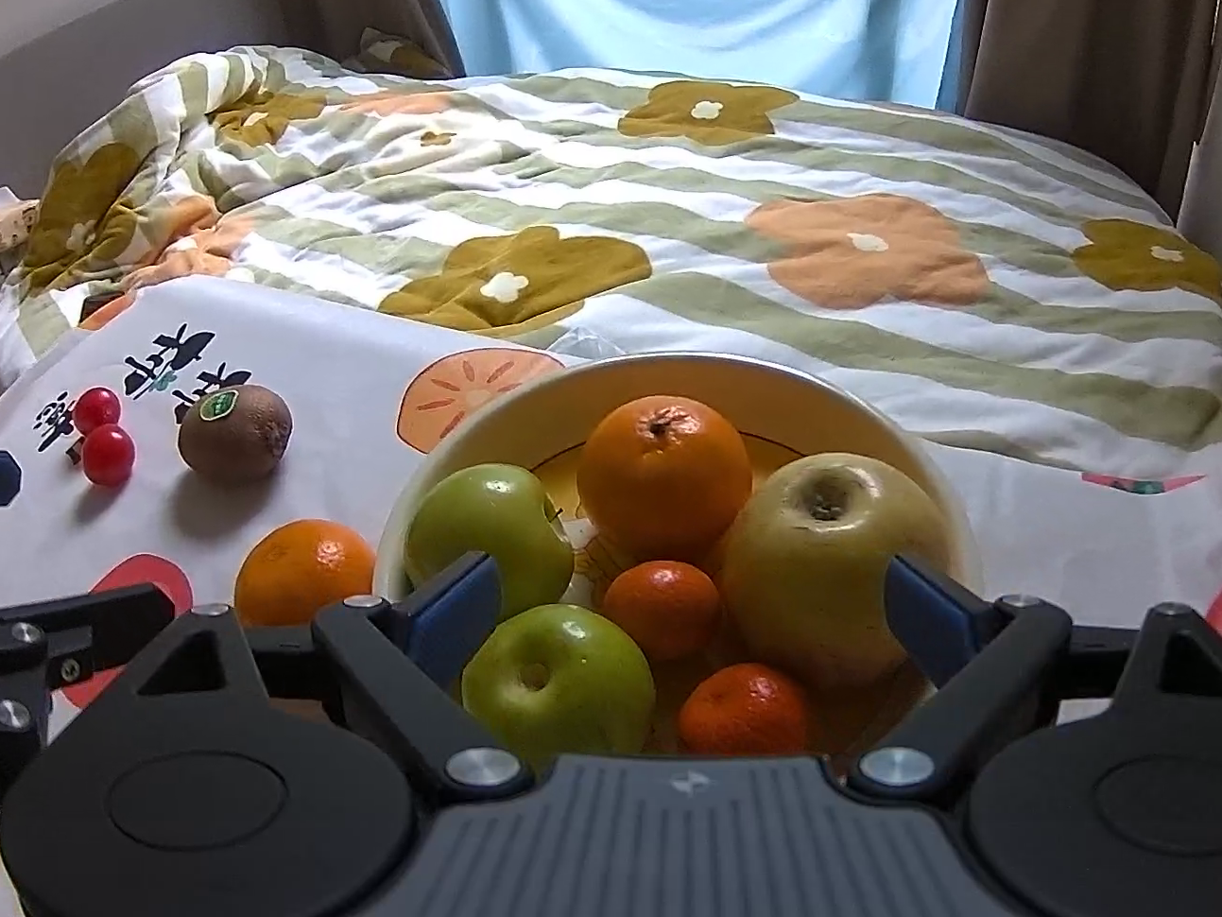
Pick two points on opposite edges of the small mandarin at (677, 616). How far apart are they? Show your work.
Actual size ≈ 3.4 cm
Edge pixels: (629, 569), (709, 648)
Size in pixels = √((709 - 629)² + (648 - 569)²) = 112 px
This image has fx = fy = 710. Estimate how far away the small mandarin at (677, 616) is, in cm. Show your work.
Distance = focal length · actual size / size in pixels = 710 · 3.4 / 112 = 21.6 cm
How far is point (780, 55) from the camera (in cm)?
140.2
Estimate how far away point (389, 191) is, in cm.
94.6
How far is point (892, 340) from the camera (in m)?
0.660
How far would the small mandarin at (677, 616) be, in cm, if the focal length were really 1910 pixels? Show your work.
Distance = focal length · actual size / size in pixels = 1910 · 3.4 / 112 = 58.0 cm
